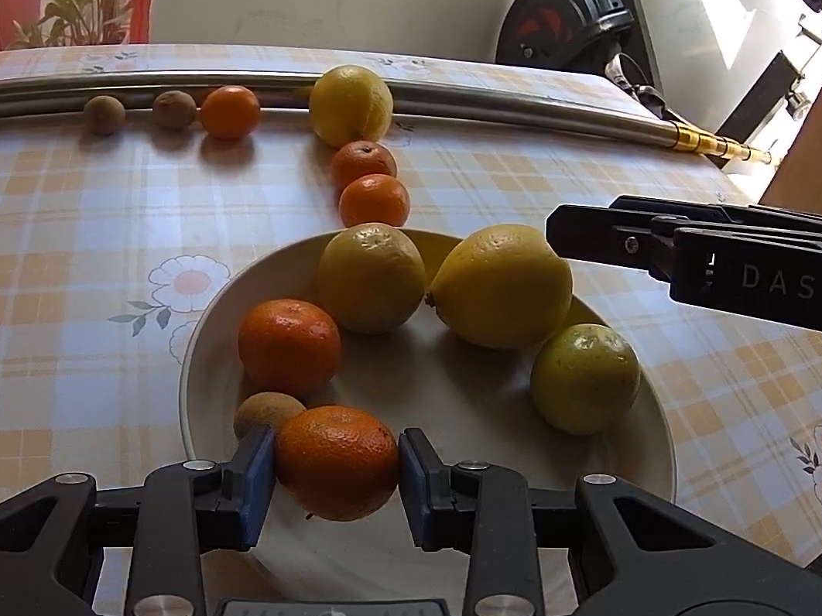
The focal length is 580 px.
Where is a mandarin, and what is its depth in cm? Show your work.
Location: (336, 461)
Edges: (337, 405), (337, 521)
Size in pixels = 521 - 405 = 116 px
Actual size ≈ 2.9 cm
Distance from the camera = focal length × actual size / size in pixels = 580 × 2.9 / 116 = 14.5 cm
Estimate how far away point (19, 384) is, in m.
0.207
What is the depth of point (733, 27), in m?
1.003
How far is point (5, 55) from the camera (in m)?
0.438
